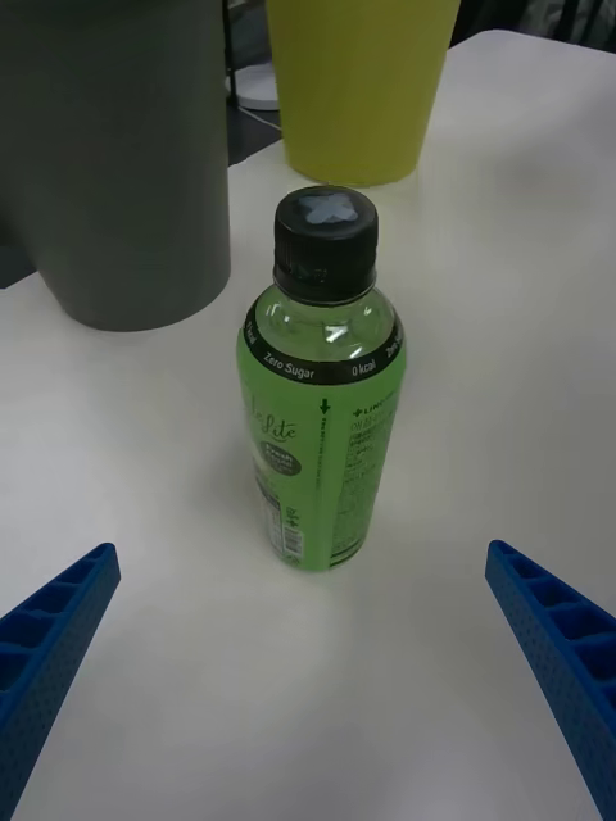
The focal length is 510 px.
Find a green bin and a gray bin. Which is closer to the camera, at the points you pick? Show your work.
Green bin: at (359, 90), depth ≈ 46.5 cm
Gray bin: at (128, 166), depth ≈ 30.7 cm
Depths: 30.7 < 46.5
Closer to the camera: gray bin
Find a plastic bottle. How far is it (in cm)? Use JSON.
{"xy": [321, 409], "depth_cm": 16.8}
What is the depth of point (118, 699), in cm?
25.0
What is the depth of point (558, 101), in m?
0.690
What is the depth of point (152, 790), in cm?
22.7
